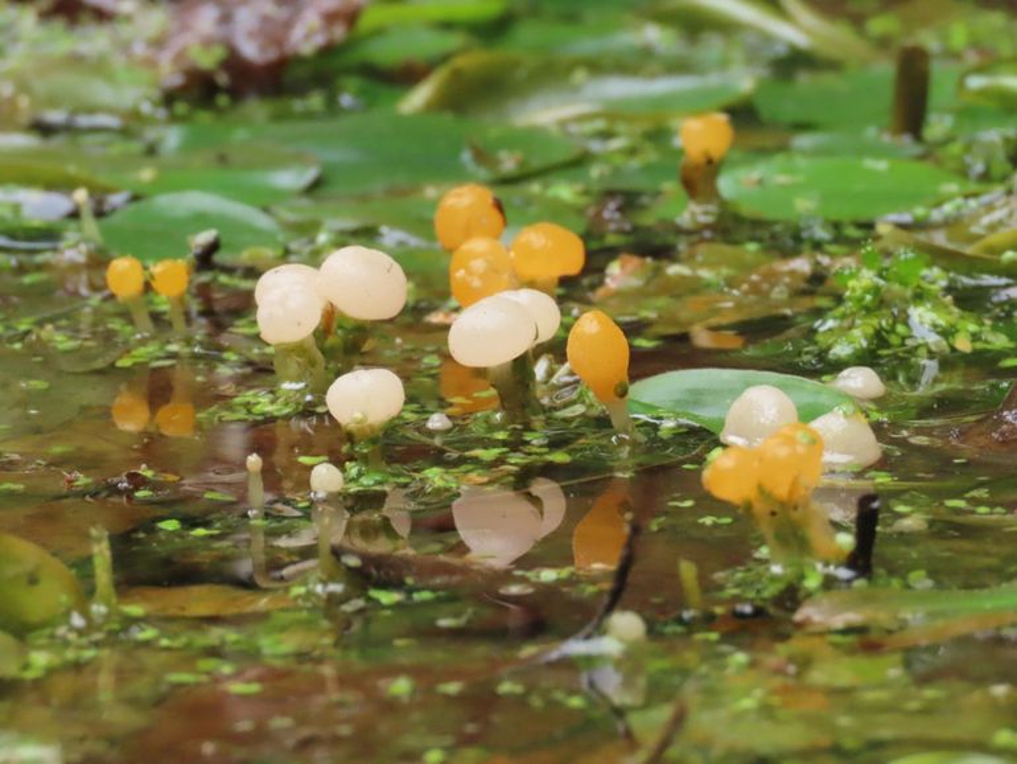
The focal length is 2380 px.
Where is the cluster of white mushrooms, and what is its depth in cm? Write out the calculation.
Pixel: (320, 307)
Edge pixels: (309, 266), (379, 431)
Span in the image = √((379 - 309)² + (431 - 266)²) = 179 px
True span ≈ 1.3 cm
Distance from the camera = focal length × true span / span in the image = 2380 × 1.3 / 179 = 17.3 cm
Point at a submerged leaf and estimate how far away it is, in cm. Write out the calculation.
Pixel: (721, 393)
Edge pixels: (629, 395), (848, 395)
Span in the image = 848 - 629 = 219 px
True span ≈ 1.6 cm
Distance from the camera = focal length × true span / span in the image = 2380 × 1.6 / 219 = 17.4 cm
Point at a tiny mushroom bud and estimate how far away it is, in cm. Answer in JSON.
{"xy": [602, 362], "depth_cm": 16.4}
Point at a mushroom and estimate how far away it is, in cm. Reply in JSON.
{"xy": [497, 346], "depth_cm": 16.5}
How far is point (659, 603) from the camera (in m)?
0.146
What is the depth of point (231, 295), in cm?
22.5
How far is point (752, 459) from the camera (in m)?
0.141
